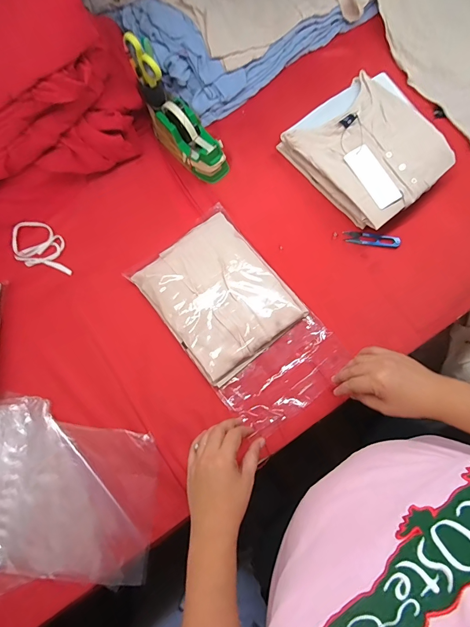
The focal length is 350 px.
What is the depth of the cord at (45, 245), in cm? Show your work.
Edge pixels: (11, 246), (65, 246)
True span ~ 10.3 cm
Span in the image = 65 - 11 = 54 px
Depth = focal length * true span / span in the image = 350 * 10.3 / 54 = 66.8 cm
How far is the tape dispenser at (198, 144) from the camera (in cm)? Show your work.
Edge pixels: (151, 108), (216, 182)
True span ~ 18.8 cm
Span in the image = sqrt((216 - 151)**2 + (182 - 108)**2) = 98 px
Depth = focal length * true span / span in the image = 350 * 18.8 / 98 = 67.1 cm
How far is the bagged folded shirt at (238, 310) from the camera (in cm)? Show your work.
Edge pixels: (179, 239), (306, 407)
True span ~ 36.9 cm
Span in the image = sqrt((306 - 179)**2 + (407 - 239)**2) = 211 px
Depth = focal length * true span / span in the image = 350 * 36.9 / 211 = 61.2 cm
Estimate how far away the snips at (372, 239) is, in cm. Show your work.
Edge pixels: (345, 236), (401, 243)
True span ~ 10.8 cm
Span in the image = sqrt((401 - 345)**2 + (243 - 236)**2) = 56 px
Depth = focal length * true span / span in the image = 350 * 10.8 / 56 = 67.5 cm
